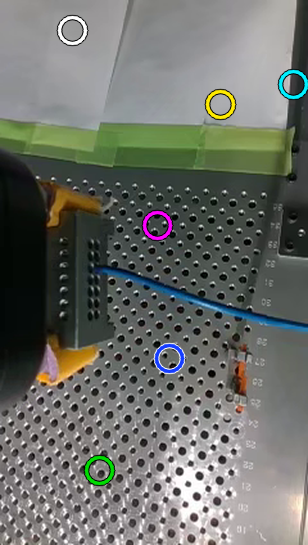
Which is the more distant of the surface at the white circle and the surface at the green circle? The surface at the white circle sits farther back.
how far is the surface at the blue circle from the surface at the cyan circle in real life They're about 324 millimetres apart.
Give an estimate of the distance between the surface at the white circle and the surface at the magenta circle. Around 283 millimetres, point to point.
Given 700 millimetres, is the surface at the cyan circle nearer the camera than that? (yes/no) yes
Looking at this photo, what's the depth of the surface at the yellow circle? Roughly 430 millimetres.
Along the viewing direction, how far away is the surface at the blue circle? The camera is 406 millimetres from the surface at the blue circle.
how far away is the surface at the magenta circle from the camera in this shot About 427 millimetres from the camera.
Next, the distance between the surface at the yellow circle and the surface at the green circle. Around 414 millimetres.
